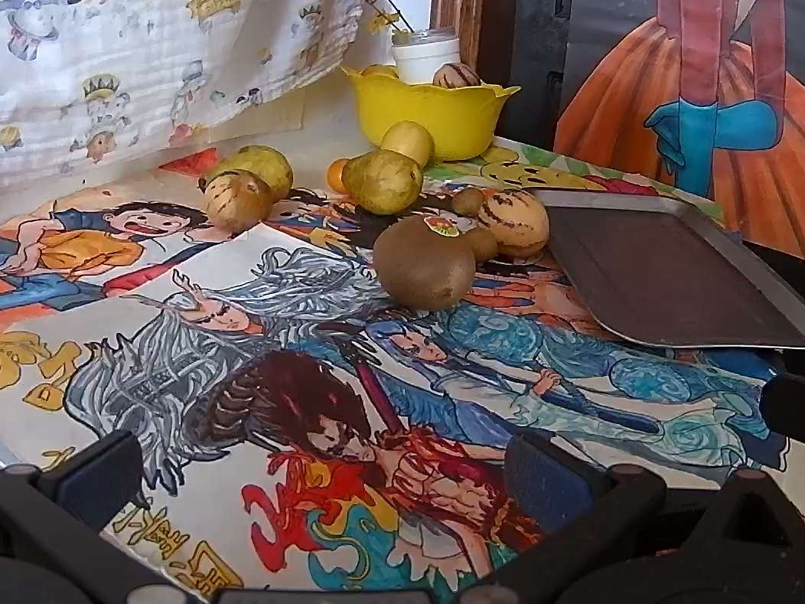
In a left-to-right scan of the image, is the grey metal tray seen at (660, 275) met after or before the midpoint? After
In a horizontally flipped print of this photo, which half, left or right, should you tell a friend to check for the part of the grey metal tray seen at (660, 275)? Left
